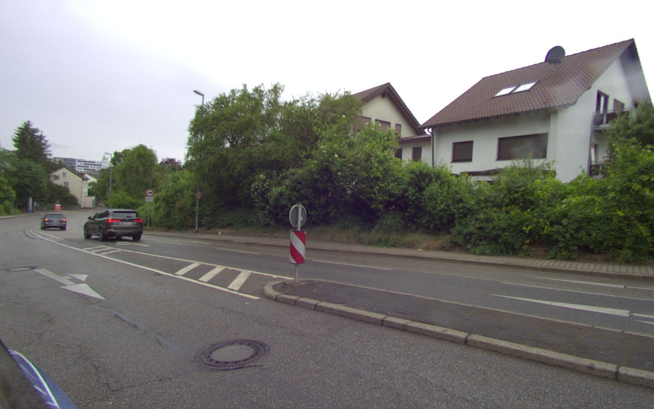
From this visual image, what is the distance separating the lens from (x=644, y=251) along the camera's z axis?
10.4 metres

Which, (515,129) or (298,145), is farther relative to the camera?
(515,129)

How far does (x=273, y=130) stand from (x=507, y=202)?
14.8 meters

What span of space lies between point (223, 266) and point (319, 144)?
32.2 ft

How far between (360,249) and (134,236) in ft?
39.8

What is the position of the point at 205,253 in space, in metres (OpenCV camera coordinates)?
(-4.81, 1.89, 14.08)

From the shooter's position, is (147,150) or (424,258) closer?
(424,258)

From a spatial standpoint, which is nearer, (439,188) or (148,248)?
(439,188)

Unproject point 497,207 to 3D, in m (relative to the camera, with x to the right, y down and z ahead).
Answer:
(6.52, 0.13, 13.70)

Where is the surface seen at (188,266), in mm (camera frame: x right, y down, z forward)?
(-3869, 1677, 9929)

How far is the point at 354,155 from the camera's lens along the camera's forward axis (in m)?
16.8

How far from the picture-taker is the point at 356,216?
60.9ft

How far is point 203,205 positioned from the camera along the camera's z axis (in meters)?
26.8

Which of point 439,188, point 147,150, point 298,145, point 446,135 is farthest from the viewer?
point 147,150

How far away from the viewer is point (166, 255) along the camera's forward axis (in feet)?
42.6

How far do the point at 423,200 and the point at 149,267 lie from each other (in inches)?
428

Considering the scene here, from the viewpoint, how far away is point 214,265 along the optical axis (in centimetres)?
1038

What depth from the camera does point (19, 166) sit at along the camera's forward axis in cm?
7870

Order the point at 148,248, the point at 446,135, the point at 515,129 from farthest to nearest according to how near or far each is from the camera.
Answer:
the point at 446,135 → the point at 515,129 → the point at 148,248

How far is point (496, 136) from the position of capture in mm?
22124

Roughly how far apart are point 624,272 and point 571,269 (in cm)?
112

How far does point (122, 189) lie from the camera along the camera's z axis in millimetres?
46965

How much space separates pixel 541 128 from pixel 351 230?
12.3 metres
